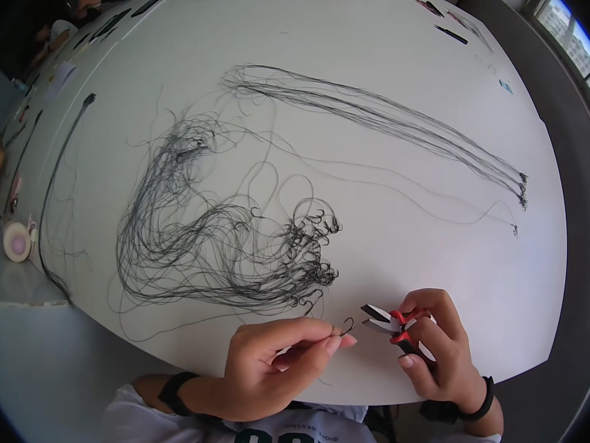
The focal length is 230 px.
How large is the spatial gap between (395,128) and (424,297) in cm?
19.9

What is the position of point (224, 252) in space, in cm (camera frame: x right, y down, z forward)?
(-7.0, 3.1, 21.9)

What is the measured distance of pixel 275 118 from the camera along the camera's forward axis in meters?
0.246

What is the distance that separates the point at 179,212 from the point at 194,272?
67mm

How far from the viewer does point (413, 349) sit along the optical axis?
143 millimetres

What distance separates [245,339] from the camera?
0.125 meters

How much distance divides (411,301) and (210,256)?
195 millimetres

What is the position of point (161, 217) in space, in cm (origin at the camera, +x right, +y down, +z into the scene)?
(-15.3, -0.5, 22.7)

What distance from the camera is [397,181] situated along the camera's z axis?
0.230 metres

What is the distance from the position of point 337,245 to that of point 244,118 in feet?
0.597

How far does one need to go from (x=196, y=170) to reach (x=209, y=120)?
0.230 feet

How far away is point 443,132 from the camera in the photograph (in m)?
0.246

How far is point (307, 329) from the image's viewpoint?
0.133 meters

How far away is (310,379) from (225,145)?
0.240 metres

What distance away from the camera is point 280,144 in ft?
0.791

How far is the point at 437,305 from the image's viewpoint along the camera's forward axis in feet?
0.494

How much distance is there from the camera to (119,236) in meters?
0.222

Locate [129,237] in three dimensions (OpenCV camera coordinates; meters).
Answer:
(-0.201, 0.019, 0.222)
